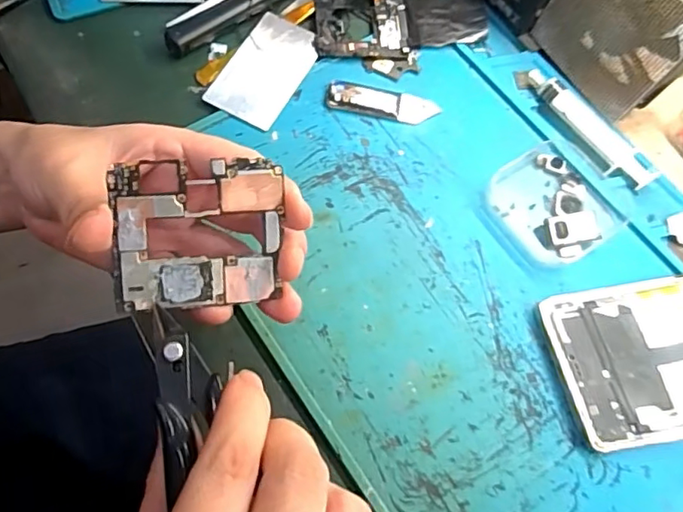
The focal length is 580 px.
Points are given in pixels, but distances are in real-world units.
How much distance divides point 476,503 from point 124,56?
0.320 meters

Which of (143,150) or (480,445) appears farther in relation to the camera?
(480,445)

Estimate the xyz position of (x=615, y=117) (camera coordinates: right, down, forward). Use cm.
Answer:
(16.1, -8.3, 35.8)

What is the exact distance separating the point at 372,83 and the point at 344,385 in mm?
186

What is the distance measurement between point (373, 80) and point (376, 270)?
4.97 inches

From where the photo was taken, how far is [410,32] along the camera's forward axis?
0.374 m

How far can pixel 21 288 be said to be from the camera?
3.376ft

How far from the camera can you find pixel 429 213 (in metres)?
0.330

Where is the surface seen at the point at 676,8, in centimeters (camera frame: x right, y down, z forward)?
(16.4, -12.3, 29.9)

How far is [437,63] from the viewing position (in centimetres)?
37.2

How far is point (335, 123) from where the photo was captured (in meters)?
0.345

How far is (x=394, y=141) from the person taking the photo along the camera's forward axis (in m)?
0.345

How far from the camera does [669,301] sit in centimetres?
31.6

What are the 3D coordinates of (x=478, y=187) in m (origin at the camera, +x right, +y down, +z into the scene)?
(0.078, -0.040, 0.340)

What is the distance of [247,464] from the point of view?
0.592ft

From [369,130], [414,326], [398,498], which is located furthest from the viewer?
[369,130]

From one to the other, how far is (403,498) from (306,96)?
0.743 ft

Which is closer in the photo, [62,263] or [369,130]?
[369,130]

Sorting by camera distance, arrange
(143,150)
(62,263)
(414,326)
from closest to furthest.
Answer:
(143,150), (414,326), (62,263)

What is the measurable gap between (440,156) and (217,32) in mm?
160

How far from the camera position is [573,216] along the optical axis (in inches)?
12.84

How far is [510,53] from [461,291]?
0.168 metres
